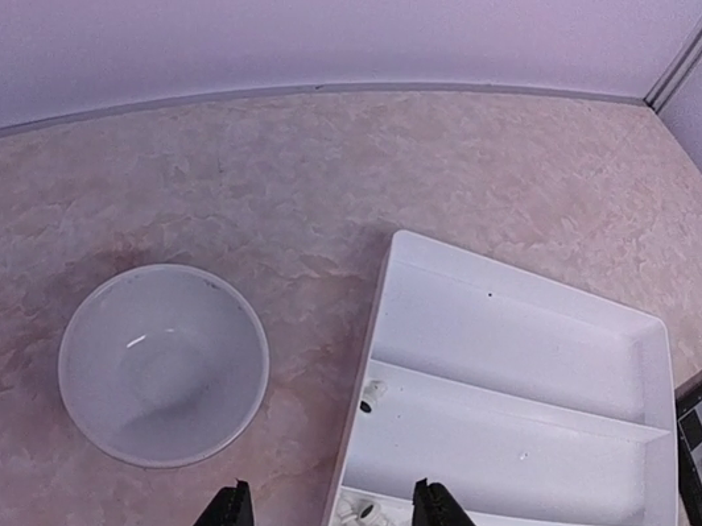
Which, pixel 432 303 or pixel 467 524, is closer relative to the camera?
pixel 467 524

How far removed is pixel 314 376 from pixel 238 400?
7.3 cm

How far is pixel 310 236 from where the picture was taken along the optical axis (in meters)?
0.36

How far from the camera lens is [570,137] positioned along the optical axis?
531 millimetres

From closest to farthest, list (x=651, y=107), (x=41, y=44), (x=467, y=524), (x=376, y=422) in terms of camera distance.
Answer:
(x=467, y=524) < (x=376, y=422) < (x=41, y=44) < (x=651, y=107)

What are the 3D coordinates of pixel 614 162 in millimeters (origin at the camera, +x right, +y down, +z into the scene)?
(342, -131, 530)

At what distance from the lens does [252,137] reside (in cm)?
40.5

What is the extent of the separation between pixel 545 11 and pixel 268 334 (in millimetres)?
500

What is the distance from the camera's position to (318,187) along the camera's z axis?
1.278ft

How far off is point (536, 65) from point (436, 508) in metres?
0.63

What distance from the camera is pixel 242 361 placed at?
25.4 centimetres

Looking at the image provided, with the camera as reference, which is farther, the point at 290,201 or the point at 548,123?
the point at 548,123

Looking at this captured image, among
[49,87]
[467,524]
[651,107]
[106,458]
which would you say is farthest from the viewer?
[651,107]

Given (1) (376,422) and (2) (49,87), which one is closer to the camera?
(1) (376,422)

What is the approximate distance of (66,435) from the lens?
0.24 metres

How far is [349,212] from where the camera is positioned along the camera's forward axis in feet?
1.25

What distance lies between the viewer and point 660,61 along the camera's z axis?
2.051ft

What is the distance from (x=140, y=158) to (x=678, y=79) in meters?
0.85

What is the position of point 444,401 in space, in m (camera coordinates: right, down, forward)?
(0.065, 0.095, 0.307)

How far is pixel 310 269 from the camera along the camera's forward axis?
34.5 cm

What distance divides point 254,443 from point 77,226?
0.21m

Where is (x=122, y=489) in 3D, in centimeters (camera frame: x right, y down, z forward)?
(-13.6, 13.6, 23.3)

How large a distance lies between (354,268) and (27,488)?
27.9cm
